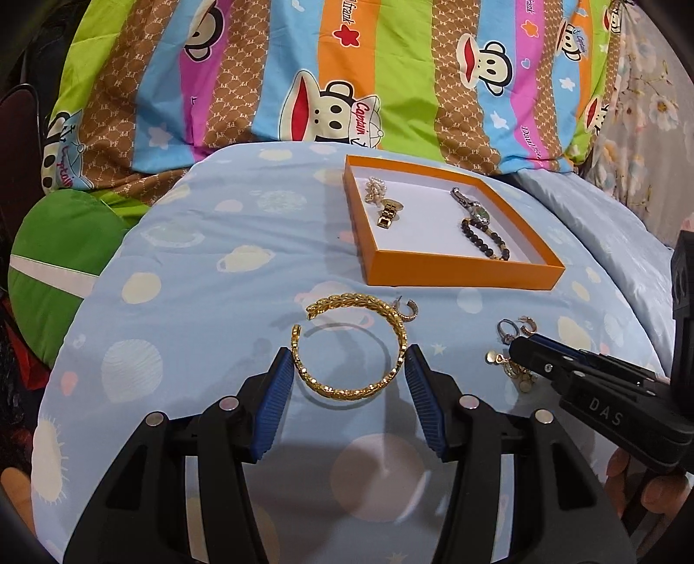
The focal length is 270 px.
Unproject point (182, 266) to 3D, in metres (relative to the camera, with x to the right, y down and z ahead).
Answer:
(-0.128, -0.012, 0.179)

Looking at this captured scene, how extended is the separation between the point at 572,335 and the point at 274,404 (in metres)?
0.258

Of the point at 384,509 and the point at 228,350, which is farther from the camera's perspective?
the point at 228,350

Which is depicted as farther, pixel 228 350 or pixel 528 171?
pixel 528 171

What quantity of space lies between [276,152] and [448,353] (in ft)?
1.228

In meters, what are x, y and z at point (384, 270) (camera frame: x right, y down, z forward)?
(0.025, -0.008, 0.181)

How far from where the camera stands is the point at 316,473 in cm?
10.1

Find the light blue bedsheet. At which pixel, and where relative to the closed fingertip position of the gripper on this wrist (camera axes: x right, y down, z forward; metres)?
(195, 304), offset (-0.100, -0.020, 0.027)

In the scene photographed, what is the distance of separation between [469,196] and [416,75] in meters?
0.360

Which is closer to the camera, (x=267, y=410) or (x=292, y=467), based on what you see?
(x=267, y=410)

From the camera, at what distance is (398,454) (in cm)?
11.2

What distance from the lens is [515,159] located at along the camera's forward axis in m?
0.508

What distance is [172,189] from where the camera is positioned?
0.859 ft

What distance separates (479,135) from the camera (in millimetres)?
523

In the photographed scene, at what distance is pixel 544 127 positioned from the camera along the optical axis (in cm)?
56.8

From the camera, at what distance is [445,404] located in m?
0.074

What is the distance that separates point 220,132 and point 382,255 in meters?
0.478

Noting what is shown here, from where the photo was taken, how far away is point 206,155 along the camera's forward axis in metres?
0.466

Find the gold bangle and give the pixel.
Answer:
(351,347)
